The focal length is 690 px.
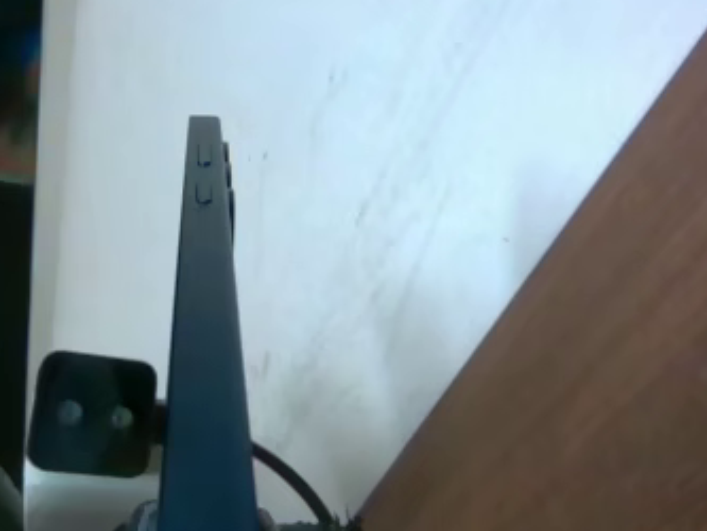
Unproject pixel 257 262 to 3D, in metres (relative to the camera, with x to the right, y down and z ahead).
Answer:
(-0.077, -0.003, 0.548)

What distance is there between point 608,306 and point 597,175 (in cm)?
9.7

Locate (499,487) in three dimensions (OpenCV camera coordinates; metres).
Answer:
(0.109, 0.169, 0.550)

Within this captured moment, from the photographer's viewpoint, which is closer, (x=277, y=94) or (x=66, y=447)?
(x=66, y=447)

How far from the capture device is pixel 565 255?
1.766ft

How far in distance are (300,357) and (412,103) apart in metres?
0.26

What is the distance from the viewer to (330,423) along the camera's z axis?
693mm

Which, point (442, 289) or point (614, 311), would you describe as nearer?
point (614, 311)

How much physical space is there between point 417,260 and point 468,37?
0.18m

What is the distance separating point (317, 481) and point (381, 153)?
417 millimetres

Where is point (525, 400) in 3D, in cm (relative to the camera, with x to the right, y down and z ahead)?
(12.5, 10.1, 54.6)

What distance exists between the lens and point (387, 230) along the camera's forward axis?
0.54 meters

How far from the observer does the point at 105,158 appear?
471mm

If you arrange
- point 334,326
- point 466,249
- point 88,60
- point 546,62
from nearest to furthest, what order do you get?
1. point 88,60
2. point 546,62
3. point 466,249
4. point 334,326

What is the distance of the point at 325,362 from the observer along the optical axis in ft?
2.07

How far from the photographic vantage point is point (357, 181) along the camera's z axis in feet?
1.66

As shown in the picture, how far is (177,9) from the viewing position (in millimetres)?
410

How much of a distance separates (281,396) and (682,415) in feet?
1.16

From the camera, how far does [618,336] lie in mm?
467

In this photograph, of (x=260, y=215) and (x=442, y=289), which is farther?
(x=442, y=289)

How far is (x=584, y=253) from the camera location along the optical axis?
0.52 metres

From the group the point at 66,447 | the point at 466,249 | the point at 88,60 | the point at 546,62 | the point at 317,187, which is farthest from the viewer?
the point at 466,249

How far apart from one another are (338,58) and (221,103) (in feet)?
0.27
